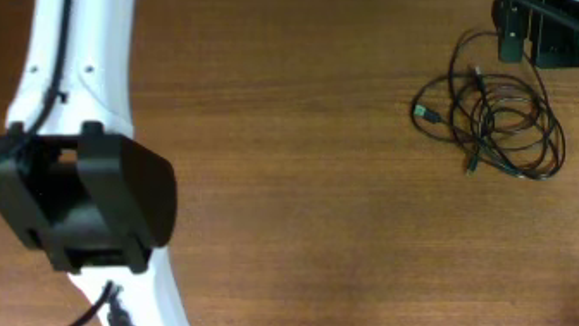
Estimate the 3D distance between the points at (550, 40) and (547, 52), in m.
0.010
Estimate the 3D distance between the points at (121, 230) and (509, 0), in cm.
33.5
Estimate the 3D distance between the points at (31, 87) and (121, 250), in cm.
12.7
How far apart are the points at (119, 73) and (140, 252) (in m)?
0.122
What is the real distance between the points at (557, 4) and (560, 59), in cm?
4.5
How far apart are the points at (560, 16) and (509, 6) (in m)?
0.042
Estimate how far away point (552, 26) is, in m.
0.624
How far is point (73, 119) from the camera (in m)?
0.475
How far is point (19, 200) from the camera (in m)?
0.487
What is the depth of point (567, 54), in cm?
63.4
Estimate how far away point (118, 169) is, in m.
0.465
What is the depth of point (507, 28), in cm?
63.6
